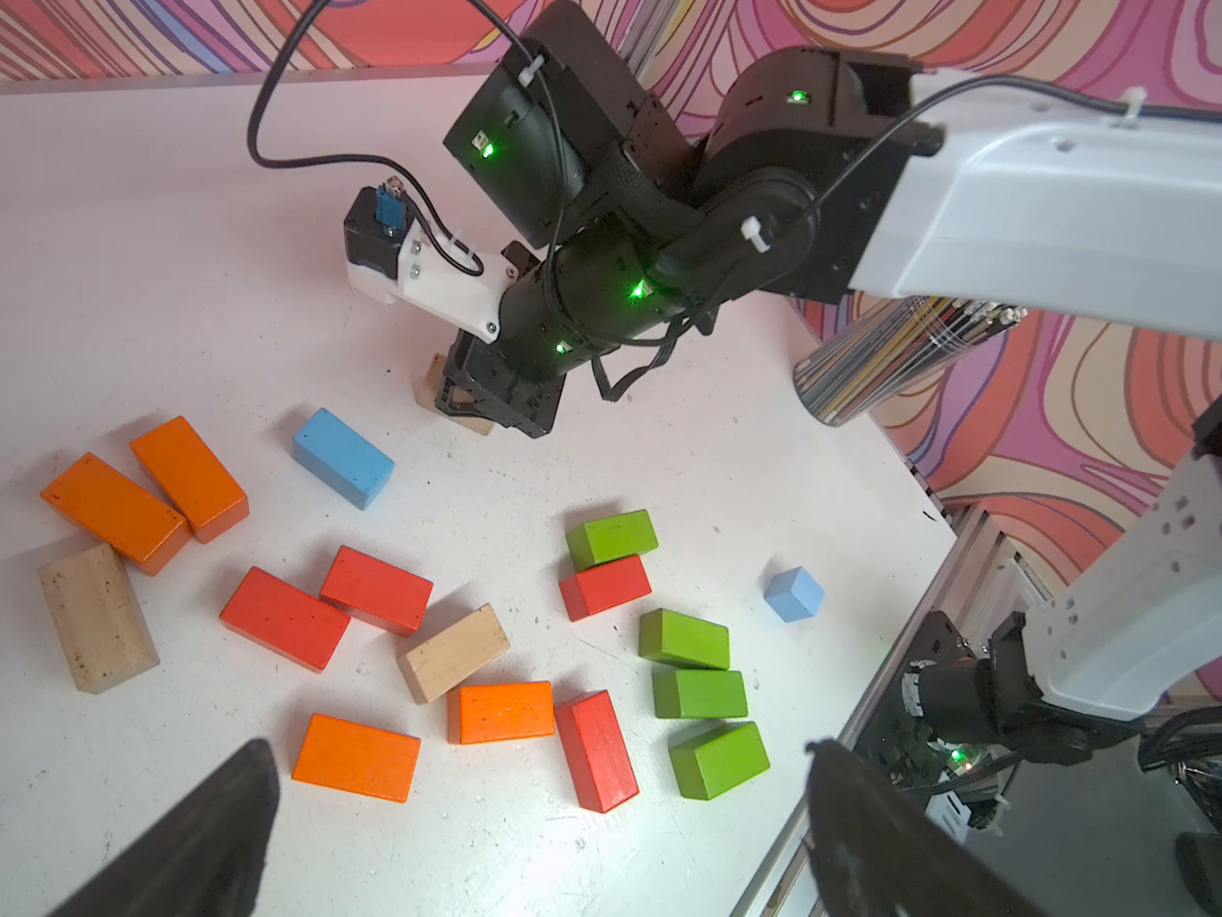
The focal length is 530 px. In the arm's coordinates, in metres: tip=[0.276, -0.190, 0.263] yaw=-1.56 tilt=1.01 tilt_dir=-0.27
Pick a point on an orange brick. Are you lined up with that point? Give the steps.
Orange brick: pixel (90, 493)
Spot straight below the gripper: (360, 766)
Error right in the picture ≈ -0.151 m
Error up in the picture ≈ 0.116 m
Picture right, in the arm's axes = (cos(yaw), sin(yaw)) = (cos(-1.56), sin(-1.56)) = (0.011, -1.000)
Picture up, in the arm's axes = (-sin(yaw), cos(yaw)) = (1.000, 0.011)
Move = error right · picture right + error up · picture up = -0.151 · (0.011, -1.000) + 0.116 · (1.000, 0.011) = (0.114, 0.152) m
New position = tip + move = (0.276, -0.190) + (0.114, 0.152) = (0.390, -0.038) m
Length of the move = √(0.114² + 0.152²) = 0.190 m
Lined up (within 0.02 m)? 0.190 ≥ 0.02, so no
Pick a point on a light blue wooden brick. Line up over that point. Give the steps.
Light blue wooden brick: pixel (349, 464)
Spot straight below the gripper: (360, 766)
Error right in the picture ≈ -0.029 m
Error up in the picture ≈ 0.159 m
Picture right, in the arm's axes = (cos(yaw), sin(yaw)) = (cos(-1.56), sin(-1.56)) = (0.011, -1.000)
Picture up, in the arm's axes = (-sin(yaw), cos(yaw)) = (1.000, 0.011)
Move = error right · picture right + error up · picture up = -0.029 · (0.011, -1.000) + 0.159 · (1.000, 0.011) = (0.159, 0.031) m
New position = tip + move = (0.276, -0.190) + (0.159, 0.031) = (0.435, -0.159) m
Length of the move = √(0.159² + 0.031²) = 0.162 m
Lined up already (within 0.02 m)? 0.162 ≥ 0.02, so no
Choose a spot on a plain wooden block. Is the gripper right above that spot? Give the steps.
Plain wooden block: pixel (90, 592)
Spot straight below the gripper: (360, 766)
Error right in the picture ≈ -0.136 m
Error up in the picture ≈ 0.069 m
Picture right, in the arm's axes = (cos(yaw), sin(yaw)) = (cos(-1.56), sin(-1.56)) = (0.011, -1.000)
Picture up, in the arm's axes = (-sin(yaw), cos(yaw)) = (1.000, 0.011)
Move = error right · picture right + error up · picture up = -0.136 · (0.011, -1.000) + 0.069 · (1.000, 0.011) = (0.068, 0.137) m
New position = tip + move = (0.276, -0.190) + (0.068, 0.137) = (0.344, -0.053) m
Length of the move = √(0.068² + 0.137²) = 0.153 m
Lined up (within 0.02 m)? 0.153 ≥ 0.02, so no
